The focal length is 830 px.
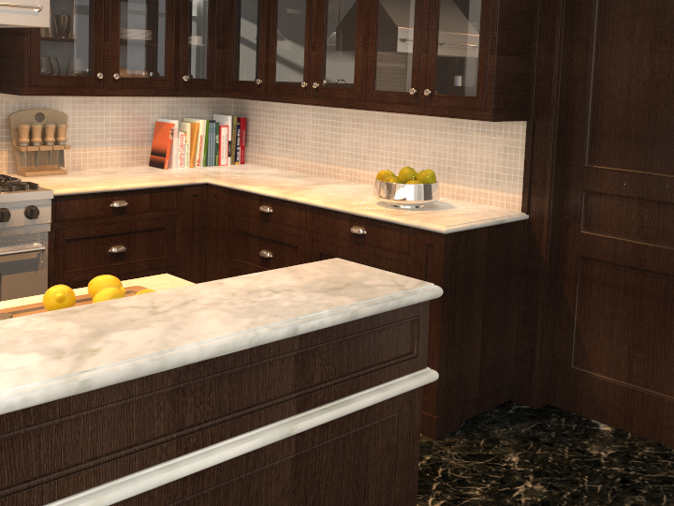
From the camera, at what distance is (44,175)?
14.6 feet

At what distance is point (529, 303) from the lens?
389 cm

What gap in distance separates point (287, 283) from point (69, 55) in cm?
301

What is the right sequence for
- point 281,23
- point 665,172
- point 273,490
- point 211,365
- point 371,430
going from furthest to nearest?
point 281,23, point 665,172, point 371,430, point 273,490, point 211,365

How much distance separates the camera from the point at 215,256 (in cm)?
464

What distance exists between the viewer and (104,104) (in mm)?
4748

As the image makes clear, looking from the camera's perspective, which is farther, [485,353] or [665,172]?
[485,353]

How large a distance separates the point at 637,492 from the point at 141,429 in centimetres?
243

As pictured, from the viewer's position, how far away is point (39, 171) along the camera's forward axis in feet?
14.6

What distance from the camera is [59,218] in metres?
4.07

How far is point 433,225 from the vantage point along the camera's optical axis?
3.46 m

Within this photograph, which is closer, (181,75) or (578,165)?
(578,165)

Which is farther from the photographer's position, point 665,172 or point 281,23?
point 281,23

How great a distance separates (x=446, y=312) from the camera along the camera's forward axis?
3.53 meters

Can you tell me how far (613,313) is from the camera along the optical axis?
3695 mm

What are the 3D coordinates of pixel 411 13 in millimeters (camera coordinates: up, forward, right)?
(1128, 3800, 350)

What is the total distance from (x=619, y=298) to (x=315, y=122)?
6.70 ft

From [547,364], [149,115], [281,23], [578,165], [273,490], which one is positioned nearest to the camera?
[273,490]

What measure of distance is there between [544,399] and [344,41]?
2.01 meters

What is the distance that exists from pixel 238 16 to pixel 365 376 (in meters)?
3.53

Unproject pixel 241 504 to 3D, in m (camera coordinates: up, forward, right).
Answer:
(-0.43, 1.52, -0.16)

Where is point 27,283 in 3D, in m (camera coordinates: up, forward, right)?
(-0.13, 4.01, -1.44)

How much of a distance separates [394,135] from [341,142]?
41 cm
